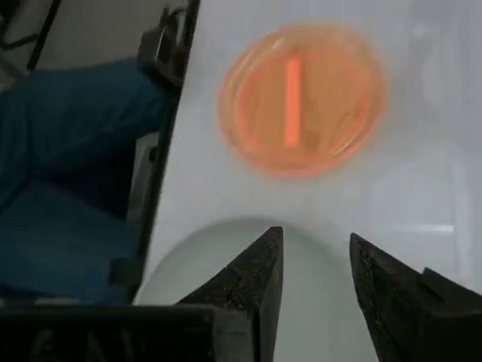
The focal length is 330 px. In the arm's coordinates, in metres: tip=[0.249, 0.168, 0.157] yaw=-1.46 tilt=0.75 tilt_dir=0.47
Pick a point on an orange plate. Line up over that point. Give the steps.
Orange plate: at (304, 96)
Spot straight below the gripper: (360, 271)
Error right in the image ≈ -0.038 m
Error up in the image ≈ 0.161 m
Image right, in the arm's axes = (cos(yaw), sin(yaw)) = (cos(-1.46), sin(-1.46)) = (0.111, -0.994)
Image up, in the arm's axes = (-sin(yaw), cos(yaw)) = (0.994, 0.111)
Move = error right · image right + error up · image up = -0.038 · (0.111, -0.994) + 0.161 · (0.994, 0.111) = (0.156, 0.056) m
Goal = tip + move = (0.249, 0.168) + (0.156, 0.056) = (0.405, 0.224) m
Length of the move = √(0.156² + 0.056²) = 0.166 m
Already lined up (within 0.02 m)? 0.166 ≥ 0.02, so no
